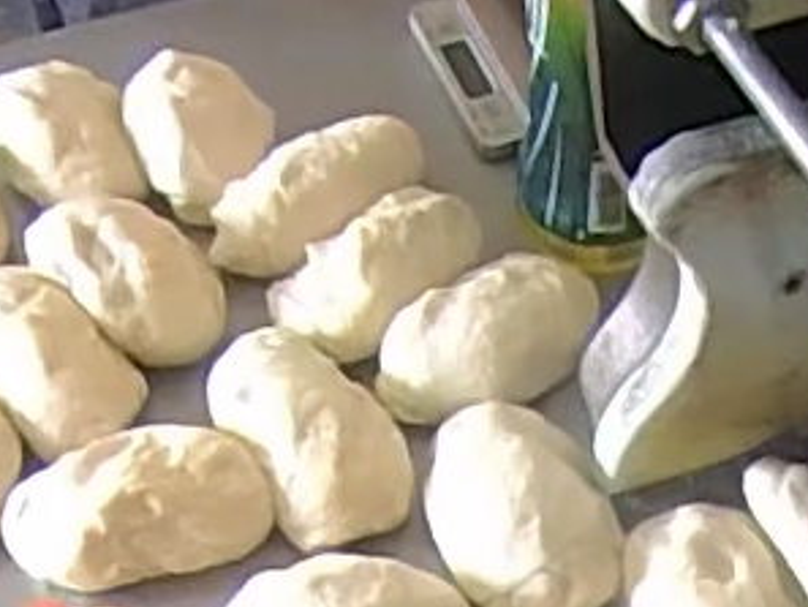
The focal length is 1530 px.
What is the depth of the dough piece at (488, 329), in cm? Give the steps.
Edge pixels: (378, 396), (596, 287)
Actual size ≈ 9.7 cm
Apparent size = √((596 - 378)² + (396 - 287)²) = 244 px
Distance = focal length × actual size / apparent size = 1530 × 9.7 / 244 = 60.8 cm
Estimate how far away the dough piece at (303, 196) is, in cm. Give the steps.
Edge pixels: (211, 261), (411, 126)
Actual size ≈ 10.4 cm
Apparent size = √((411 - 211)² + (261 - 126)²) = 241 px
Distance = focal length × actual size / apparent size = 1530 × 10.4 / 241 = 66.0 cm
